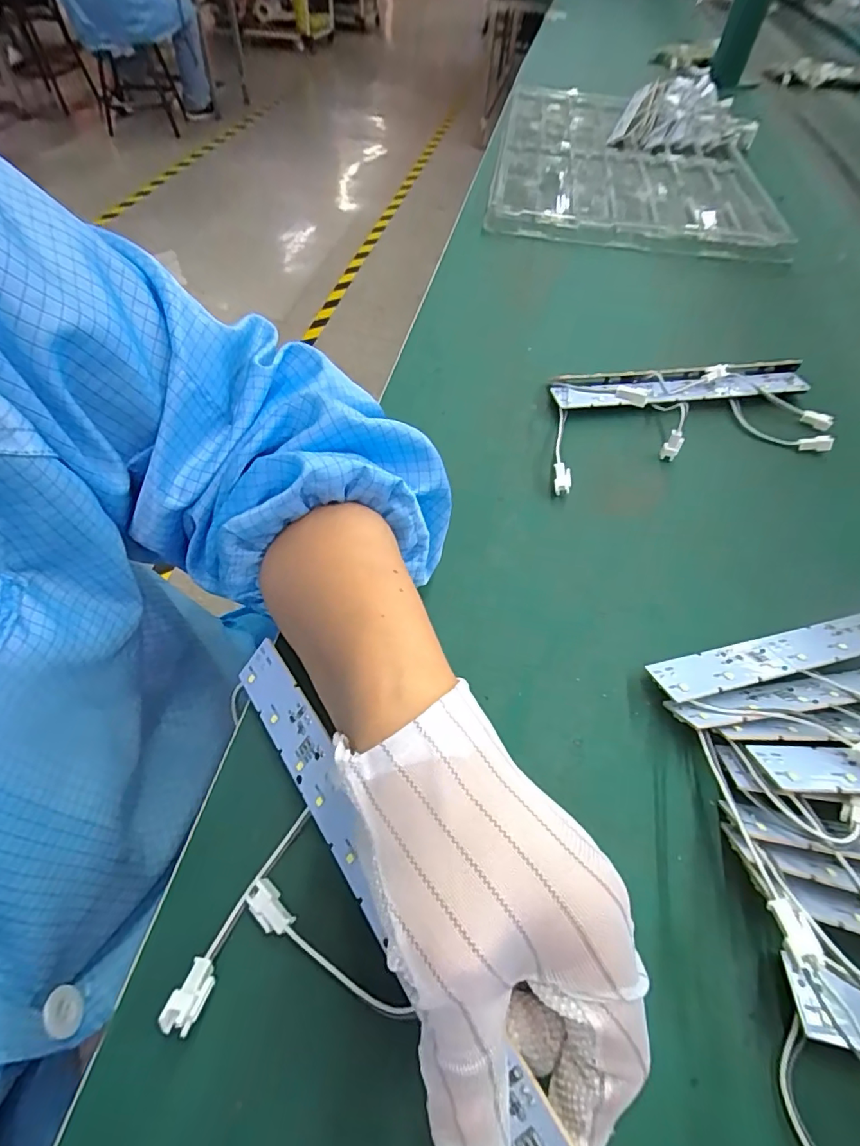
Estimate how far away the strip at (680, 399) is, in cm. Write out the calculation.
Endpoints: (551, 465), (834, 419)
Actual size: about 20.3 cm
Apparent size = sqrt((834 - 551)^2 + (465 - 419)^2) = 287 px
Focal length: about 510 px
Distance = focal length * actual size / apparent size = 510 * 20.3 / 287 = 36.1 cm
